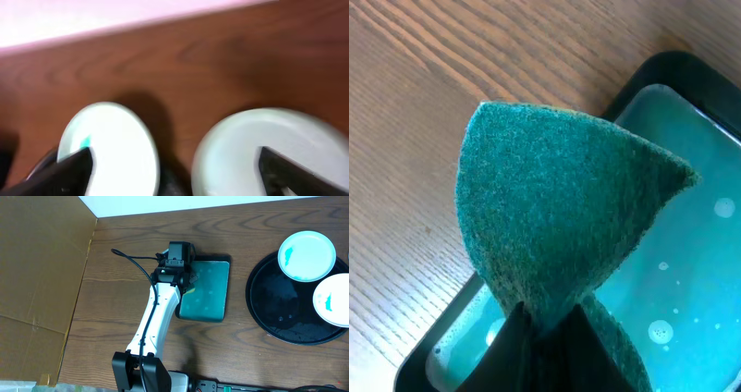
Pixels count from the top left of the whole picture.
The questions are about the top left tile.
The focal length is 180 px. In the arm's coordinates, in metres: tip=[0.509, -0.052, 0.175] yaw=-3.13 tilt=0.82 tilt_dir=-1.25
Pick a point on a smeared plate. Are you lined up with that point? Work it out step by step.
Smeared plate: at (109, 147)
Spot straight below the gripper: (210, 161)
Gap right in the image: about -0.158 m
Gap up in the image: about 0.019 m
Image right, in the arm's axes = (cos(yaw), sin(yaw)) = (cos(-3.13), sin(-3.13)) = (-1.000, -0.012)
Image up, in the arm's axes = (-sin(yaw), cos(yaw)) = (0.012, -1.000)
Move = gap right * image right + gap up * image up = -0.158 * (-1.000, -0.012) + 0.019 * (0.012, -1.000) = (0.158, -0.017) m
New position = tip + move = (0.509, -0.052) + (0.158, -0.017) = (0.667, -0.069) m
Distance to move = sqrt(0.158^2 + (-0.017)^2) = 0.159 m
Lined up (within 0.02 m)? 0.159 >= 0.02, so no
